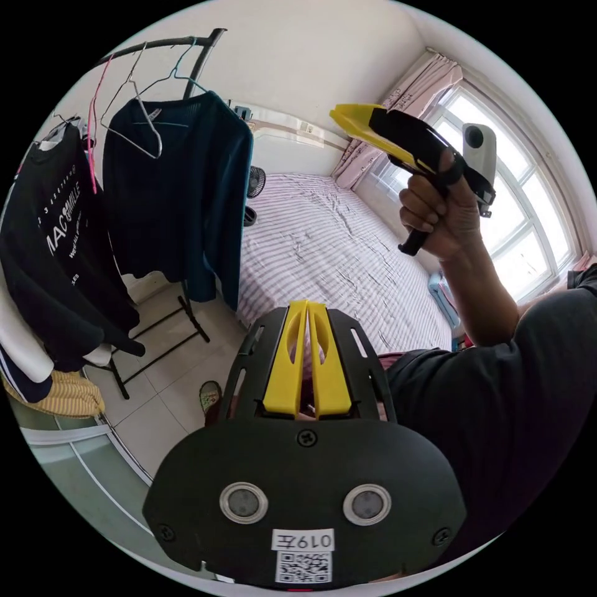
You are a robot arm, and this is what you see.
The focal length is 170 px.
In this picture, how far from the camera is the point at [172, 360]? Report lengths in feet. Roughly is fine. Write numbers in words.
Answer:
Three feet
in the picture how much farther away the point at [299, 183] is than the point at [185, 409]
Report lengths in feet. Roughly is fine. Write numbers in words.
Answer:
Two feet
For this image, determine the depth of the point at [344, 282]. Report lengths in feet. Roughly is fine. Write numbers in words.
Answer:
Four feet
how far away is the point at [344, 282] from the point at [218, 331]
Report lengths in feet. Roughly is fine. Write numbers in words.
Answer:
Three feet
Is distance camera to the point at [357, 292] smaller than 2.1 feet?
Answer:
No
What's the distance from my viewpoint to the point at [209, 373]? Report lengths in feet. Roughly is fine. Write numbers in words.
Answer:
Four feet
